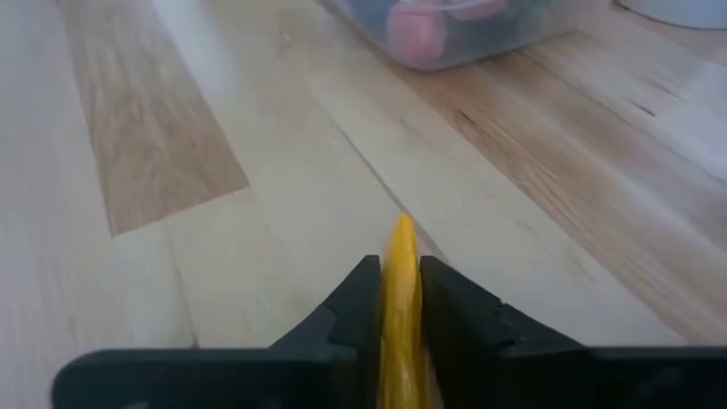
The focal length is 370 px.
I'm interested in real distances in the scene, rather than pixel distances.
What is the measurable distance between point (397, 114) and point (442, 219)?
5.9 centimetres

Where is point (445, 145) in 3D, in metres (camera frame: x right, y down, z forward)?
(0.033, -0.025, 0.152)

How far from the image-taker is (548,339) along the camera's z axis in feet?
0.20

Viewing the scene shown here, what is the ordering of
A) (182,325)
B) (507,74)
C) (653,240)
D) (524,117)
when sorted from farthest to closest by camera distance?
(507,74) > (524,117) > (653,240) > (182,325)

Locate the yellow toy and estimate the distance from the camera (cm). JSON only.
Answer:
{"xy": [402, 284], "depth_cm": 9.8}

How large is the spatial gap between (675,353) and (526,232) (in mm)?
96

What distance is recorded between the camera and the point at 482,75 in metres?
0.19

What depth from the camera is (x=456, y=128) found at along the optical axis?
0.16 meters

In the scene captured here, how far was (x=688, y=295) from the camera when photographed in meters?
0.12

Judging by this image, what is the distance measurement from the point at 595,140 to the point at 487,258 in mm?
87

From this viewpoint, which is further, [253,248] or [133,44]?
[133,44]

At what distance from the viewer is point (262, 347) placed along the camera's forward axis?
0.322ft

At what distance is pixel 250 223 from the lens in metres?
0.12

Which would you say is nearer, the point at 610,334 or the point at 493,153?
the point at 610,334

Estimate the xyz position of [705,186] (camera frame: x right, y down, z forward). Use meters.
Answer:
(0.137, -0.008, 0.147)

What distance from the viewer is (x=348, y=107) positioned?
0.16 m

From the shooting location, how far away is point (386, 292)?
99mm

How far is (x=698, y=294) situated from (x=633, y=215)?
3.2cm
